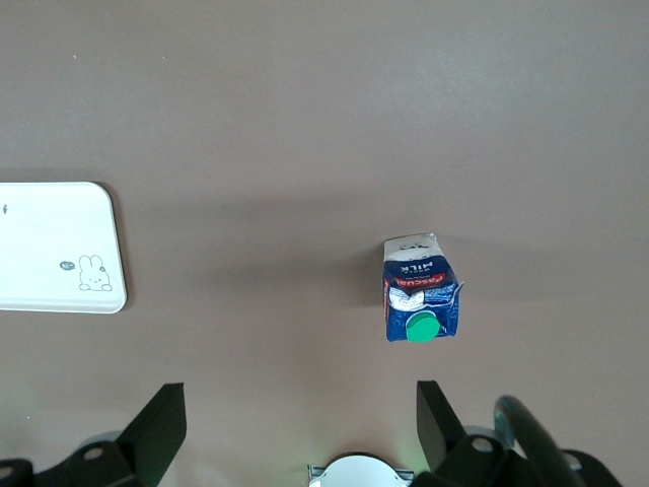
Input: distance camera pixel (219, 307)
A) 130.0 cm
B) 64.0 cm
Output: B
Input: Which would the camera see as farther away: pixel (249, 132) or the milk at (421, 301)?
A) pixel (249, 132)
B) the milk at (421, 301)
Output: A
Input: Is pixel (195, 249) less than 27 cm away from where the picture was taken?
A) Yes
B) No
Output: B
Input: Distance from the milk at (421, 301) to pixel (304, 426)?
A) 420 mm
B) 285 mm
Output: A
